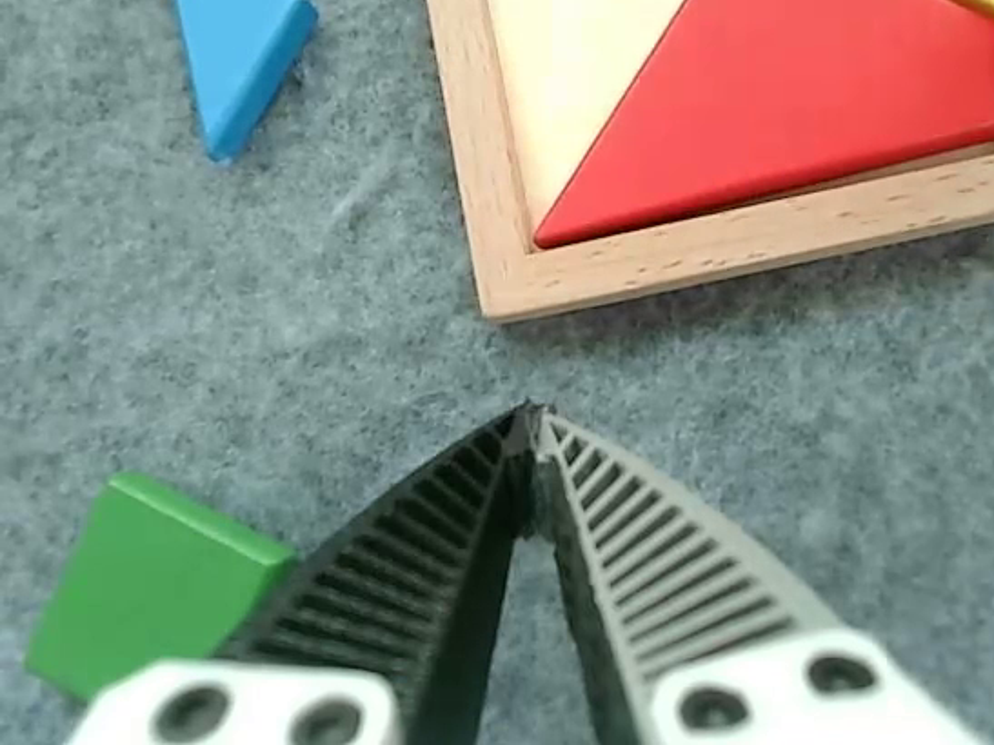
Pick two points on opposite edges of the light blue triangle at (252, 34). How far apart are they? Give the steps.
Real span ~ 2.3 cm
Endpoints: (186, 48), (314, 23)
Span in pixels = sqrt((314 - 186)**2 + (48 - 23)**2) = 130 px
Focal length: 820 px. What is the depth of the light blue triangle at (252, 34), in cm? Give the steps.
Distance = focal length * real span / span in pixels = 820 * 2.3 / 130 = 14.5 cm
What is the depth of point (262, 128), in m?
0.155
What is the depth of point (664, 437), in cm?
13.5
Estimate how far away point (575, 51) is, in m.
0.146
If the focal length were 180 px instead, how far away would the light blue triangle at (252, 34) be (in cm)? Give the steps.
Distance = focal length * real span / span in pixels = 180 * 2.3 / 130 = 3.2 cm
